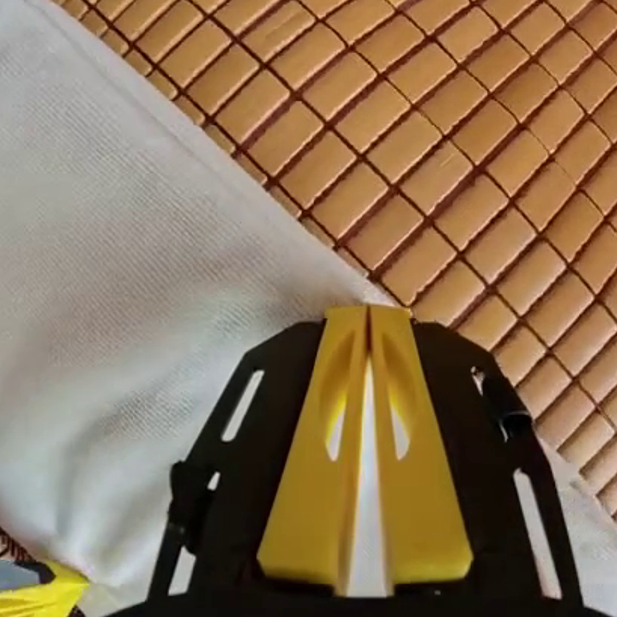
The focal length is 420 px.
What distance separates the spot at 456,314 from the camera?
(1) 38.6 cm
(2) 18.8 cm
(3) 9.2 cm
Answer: 2
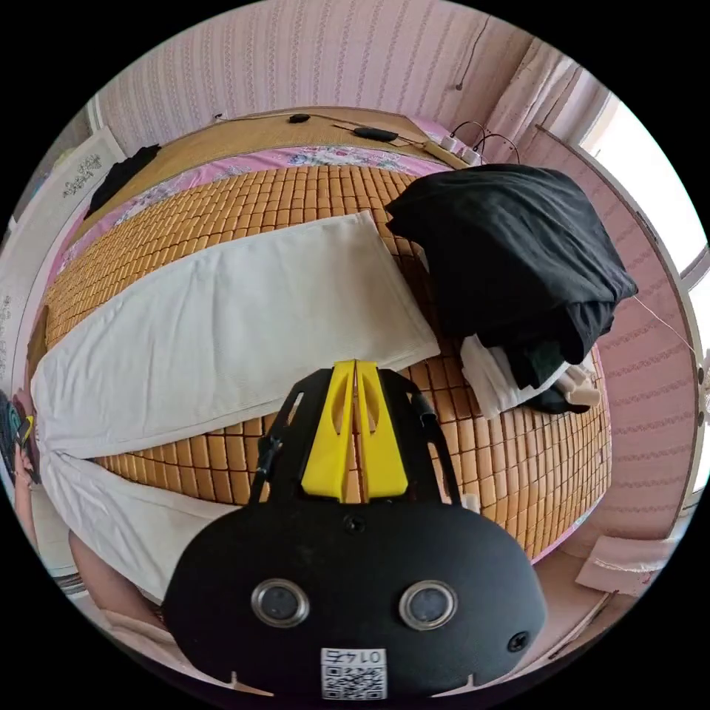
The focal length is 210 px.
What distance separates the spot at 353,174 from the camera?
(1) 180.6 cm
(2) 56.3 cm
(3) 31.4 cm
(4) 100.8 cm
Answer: 3
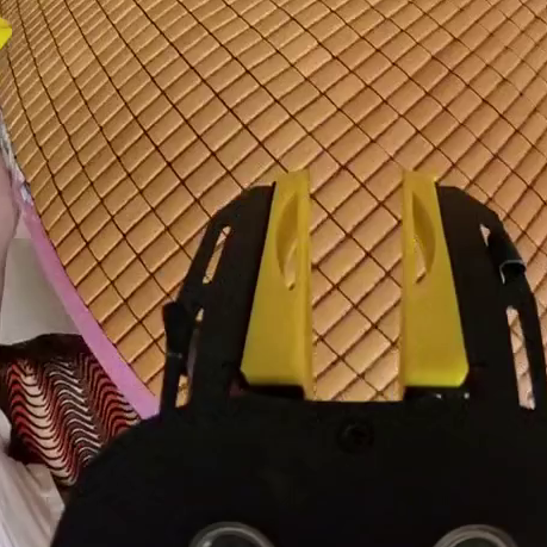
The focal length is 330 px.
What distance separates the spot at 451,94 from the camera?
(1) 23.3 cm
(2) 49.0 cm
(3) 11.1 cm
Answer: 1
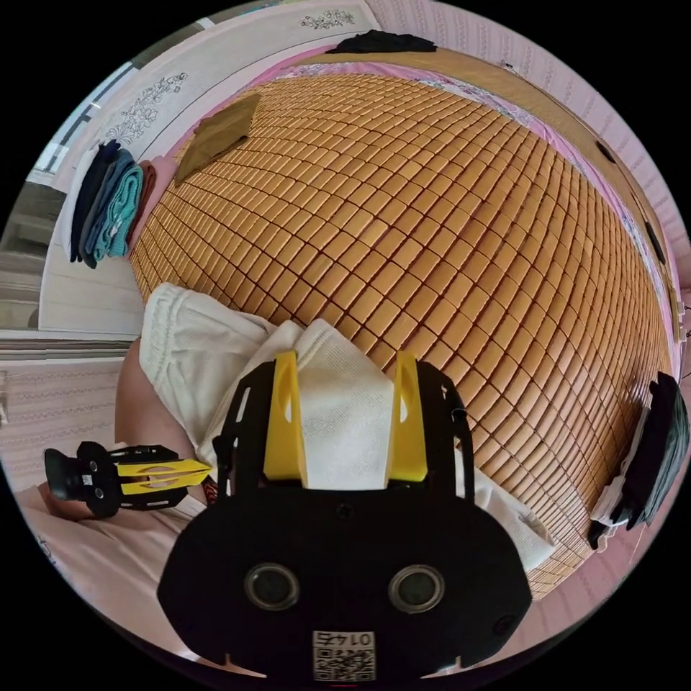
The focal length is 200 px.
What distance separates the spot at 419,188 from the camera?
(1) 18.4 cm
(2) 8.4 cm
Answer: 1
